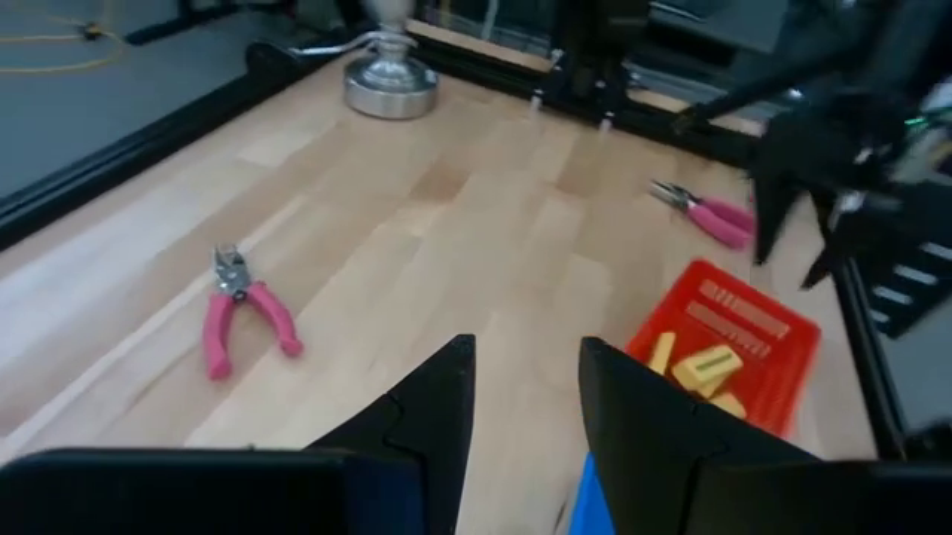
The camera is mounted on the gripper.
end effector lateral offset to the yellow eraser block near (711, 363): Right 179 mm
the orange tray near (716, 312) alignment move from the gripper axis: Right 191 mm, down 118 mm
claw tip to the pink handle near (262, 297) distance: 329 mm
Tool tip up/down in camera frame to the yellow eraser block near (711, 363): Down
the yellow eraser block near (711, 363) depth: 393 mm
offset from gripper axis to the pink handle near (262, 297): Left 185 mm, down 94 mm
